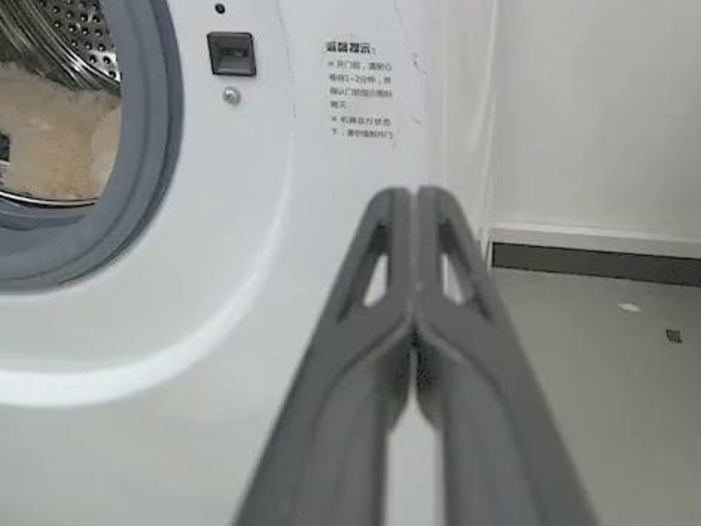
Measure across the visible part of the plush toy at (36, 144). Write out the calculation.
Real span ≈ 9.4 cm
Edge pixels: (21, 193), (56, 84)
Apparent span = √((56 - 21)² + (193 - 84)²) = 114 px
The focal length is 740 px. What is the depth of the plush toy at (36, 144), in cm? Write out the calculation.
Distance from the camera = focal length · real span / apparent span = 740 · 9.4 / 114 = 61.0 cm
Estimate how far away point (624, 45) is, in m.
0.821
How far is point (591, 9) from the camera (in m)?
0.810
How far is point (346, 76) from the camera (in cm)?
33.0
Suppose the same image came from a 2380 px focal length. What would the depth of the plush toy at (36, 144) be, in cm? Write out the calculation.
Distance from the camera = focal length · real span / apparent span = 2380 · 9.4 / 114 = 196.2 cm
